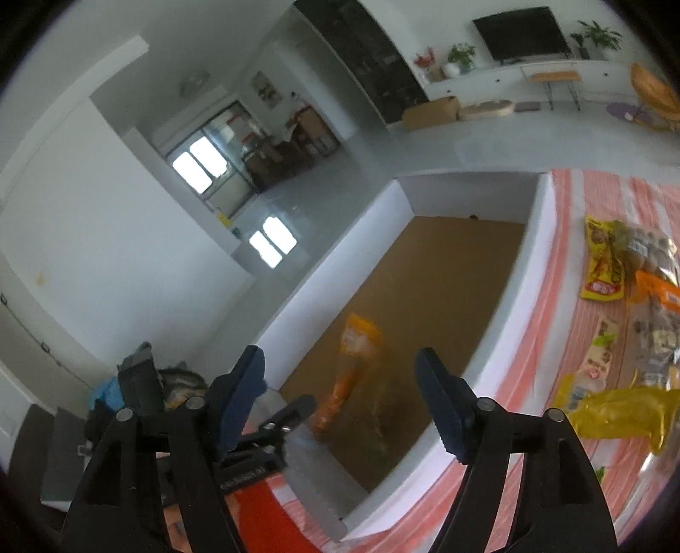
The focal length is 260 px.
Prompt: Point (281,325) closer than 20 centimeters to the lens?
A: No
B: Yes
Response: A

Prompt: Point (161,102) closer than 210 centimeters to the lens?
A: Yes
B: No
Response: B

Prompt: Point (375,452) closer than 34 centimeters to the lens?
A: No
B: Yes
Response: B

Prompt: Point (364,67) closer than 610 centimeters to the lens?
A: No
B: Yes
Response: B

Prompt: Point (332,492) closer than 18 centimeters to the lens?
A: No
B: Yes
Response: A

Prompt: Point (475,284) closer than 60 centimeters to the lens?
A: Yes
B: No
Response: A

